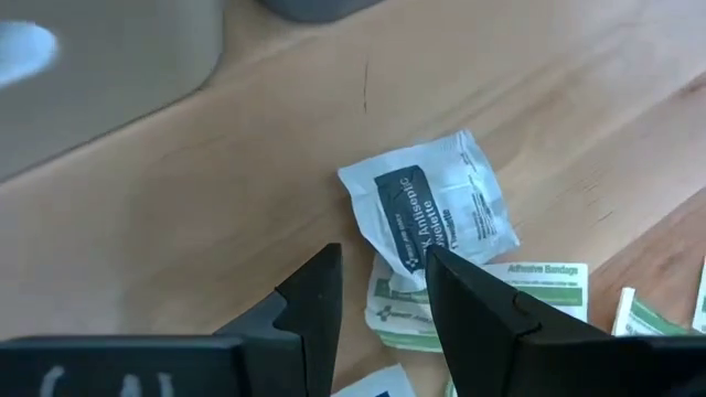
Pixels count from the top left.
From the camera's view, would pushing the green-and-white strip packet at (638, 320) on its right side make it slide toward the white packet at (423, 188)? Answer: yes
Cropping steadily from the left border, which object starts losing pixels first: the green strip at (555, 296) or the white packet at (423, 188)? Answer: the white packet
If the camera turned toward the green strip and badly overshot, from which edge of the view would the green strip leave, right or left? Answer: left
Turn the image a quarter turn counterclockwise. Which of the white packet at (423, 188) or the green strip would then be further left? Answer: the white packet
